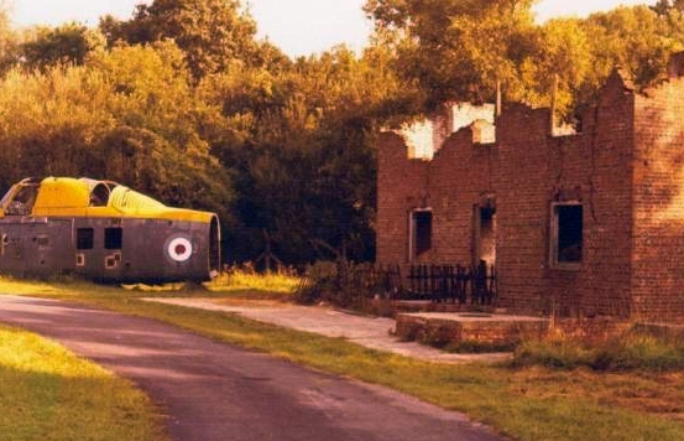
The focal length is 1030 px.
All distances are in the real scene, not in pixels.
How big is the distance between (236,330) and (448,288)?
23.4 feet

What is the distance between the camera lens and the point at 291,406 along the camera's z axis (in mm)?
12981

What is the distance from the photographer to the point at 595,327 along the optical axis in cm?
2026

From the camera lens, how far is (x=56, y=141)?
4785 cm

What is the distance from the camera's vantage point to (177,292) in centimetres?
3595

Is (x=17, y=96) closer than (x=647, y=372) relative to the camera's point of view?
No

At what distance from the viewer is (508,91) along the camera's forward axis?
40216mm

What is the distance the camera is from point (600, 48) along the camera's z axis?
4905 centimetres

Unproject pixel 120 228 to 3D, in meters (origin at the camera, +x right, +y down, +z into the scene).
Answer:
(-7.87, 0.29, 36.43)

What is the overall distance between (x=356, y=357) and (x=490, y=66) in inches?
955

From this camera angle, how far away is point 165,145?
44.9 m

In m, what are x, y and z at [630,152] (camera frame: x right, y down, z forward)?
(6.35, -1.49, 22.61)

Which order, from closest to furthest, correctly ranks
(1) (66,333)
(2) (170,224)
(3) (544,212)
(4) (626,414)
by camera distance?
(4) (626,414), (1) (66,333), (3) (544,212), (2) (170,224)

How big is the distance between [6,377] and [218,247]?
79.2ft

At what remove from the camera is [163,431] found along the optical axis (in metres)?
11.2

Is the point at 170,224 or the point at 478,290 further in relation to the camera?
the point at 170,224

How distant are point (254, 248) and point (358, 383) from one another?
32.2 m

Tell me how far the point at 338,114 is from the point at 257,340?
83.1ft

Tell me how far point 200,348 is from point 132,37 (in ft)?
188

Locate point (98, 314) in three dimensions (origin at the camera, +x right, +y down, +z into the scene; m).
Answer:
(-5.86, 2.25, 24.66)

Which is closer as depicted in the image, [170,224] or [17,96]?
[170,224]

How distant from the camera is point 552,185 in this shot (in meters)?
25.1

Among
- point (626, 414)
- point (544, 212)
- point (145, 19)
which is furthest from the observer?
point (145, 19)
